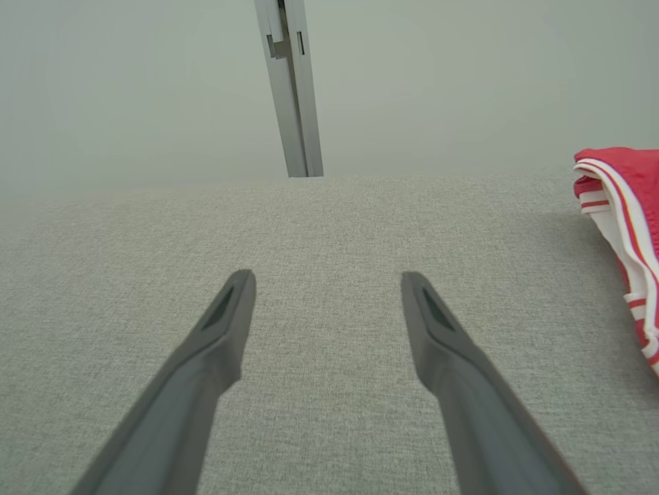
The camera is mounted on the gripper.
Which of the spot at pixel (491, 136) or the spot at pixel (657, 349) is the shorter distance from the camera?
the spot at pixel (657, 349)
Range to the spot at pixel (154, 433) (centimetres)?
6.0cm
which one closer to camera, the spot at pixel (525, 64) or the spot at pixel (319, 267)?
the spot at pixel (319, 267)
